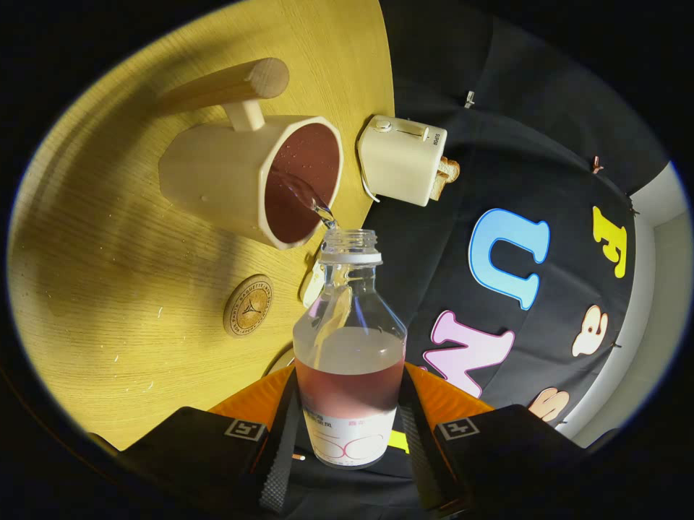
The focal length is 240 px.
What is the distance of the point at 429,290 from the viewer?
644 millimetres

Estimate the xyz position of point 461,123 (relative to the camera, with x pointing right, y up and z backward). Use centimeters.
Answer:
(44.4, 62.8, -70.8)

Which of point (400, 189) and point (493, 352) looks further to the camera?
point (493, 352)

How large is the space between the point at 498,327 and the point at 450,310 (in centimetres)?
18.3

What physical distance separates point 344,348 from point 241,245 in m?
0.173

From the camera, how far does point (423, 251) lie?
664 mm

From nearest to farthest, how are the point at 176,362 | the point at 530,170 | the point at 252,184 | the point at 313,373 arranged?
the point at 252,184, the point at 313,373, the point at 176,362, the point at 530,170

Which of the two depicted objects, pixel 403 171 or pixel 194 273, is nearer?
pixel 194 273

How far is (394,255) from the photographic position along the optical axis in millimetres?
677

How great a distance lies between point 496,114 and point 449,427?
110.1 centimetres

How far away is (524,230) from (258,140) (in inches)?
32.52

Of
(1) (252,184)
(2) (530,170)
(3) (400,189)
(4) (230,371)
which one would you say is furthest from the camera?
(2) (530,170)

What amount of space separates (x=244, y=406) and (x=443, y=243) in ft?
2.225

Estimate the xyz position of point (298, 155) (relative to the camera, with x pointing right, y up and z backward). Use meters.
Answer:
(-0.030, 0.074, -0.131)

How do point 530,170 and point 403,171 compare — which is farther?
point 530,170

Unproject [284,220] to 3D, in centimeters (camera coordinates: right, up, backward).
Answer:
(-3.6, 2.6, -13.1)

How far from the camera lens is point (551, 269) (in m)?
0.584

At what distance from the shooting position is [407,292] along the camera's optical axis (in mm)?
654

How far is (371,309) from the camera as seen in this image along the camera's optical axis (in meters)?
0.107

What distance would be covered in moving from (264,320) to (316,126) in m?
0.273

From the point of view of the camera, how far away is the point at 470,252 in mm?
640

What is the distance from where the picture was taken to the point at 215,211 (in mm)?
95

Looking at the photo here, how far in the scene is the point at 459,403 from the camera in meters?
0.082
